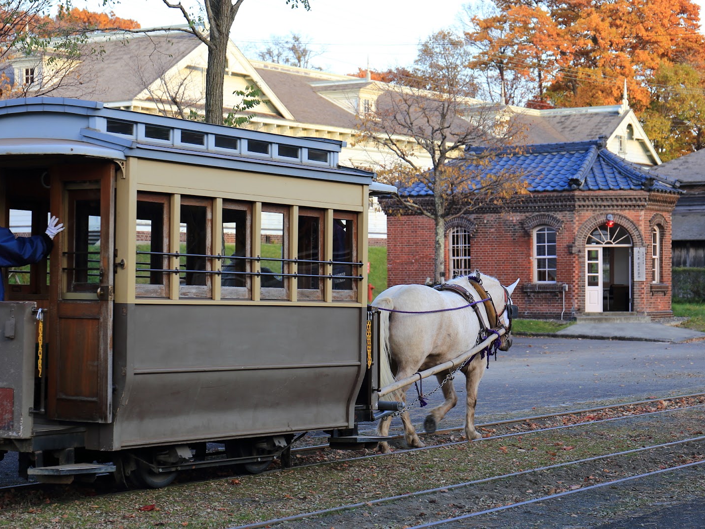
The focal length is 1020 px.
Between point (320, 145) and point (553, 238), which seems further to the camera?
point (553, 238)

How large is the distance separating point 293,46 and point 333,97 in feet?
80.1

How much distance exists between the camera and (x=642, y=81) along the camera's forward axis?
60.6 meters

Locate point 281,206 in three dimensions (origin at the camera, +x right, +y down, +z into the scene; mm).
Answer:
(-603, -492, 8583)

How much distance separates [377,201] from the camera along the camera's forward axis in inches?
1549

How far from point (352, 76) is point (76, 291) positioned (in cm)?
5890

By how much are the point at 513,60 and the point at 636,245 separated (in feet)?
98.3

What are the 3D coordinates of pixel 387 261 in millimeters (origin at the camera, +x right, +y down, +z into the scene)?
(1207, -94, 34882)

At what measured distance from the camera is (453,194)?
2684 cm

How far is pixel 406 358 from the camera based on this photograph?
1026 centimetres

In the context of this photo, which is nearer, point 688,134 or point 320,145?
point 320,145

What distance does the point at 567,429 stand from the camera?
39.9 ft

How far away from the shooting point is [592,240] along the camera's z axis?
31241mm

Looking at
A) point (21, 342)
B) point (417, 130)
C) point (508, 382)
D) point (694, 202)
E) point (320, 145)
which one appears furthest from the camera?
point (694, 202)

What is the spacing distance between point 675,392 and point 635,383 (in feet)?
5.16

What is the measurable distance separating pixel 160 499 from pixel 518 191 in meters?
21.2

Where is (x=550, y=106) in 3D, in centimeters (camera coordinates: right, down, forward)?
(1256, -1003, 6463)

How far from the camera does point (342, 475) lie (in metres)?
9.19

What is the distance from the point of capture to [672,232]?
144 feet

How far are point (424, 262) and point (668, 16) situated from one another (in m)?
33.2

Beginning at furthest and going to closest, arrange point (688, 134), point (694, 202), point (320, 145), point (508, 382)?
point (688, 134) > point (694, 202) > point (508, 382) > point (320, 145)

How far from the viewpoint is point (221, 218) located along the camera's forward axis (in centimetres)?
807
